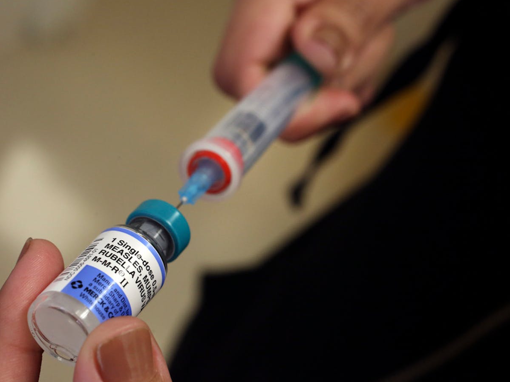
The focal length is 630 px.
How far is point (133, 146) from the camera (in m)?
0.191
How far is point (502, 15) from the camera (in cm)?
21.2
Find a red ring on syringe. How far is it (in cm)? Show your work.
Location: (217, 160)
Endpoints: (194, 153), (227, 185)
Size in the image = √((227 - 194)² + (185 - 153)²) = 46 px
Real size ≈ 1.1 cm
Depth = focal length · real size / size in the image = 630 · 1.1 / 46 = 15.1 cm
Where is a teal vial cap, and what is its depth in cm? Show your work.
Location: (166, 221)
Endpoints: (143, 201), (189, 242)
Size in the image = √((189 - 143)² + (242 - 201)²) = 62 px
Real size ≈ 1.2 cm
Depth = focal length · real size / size in the image = 630 · 1.2 / 62 = 12.2 cm
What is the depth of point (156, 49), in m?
0.216
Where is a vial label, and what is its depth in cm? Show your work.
Location: (113, 274)
Endpoints: (44, 291), (161, 259)
Size in the image = √((161 - 44)² + (291 - 259)²) = 121 px
Real size ≈ 2.2 cm
Depth = focal length · real size / size in the image = 630 · 2.2 / 121 = 11.5 cm
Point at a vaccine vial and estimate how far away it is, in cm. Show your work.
Location: (109, 278)
Endpoints: (38, 343), (180, 213)
Size in the image = √((180 - 38)² + (343 - 213)²) = 193 px
Real size ≈ 3.5 cm
Depth = focal length · real size / size in the image = 630 · 3.5 / 193 = 11.4 cm
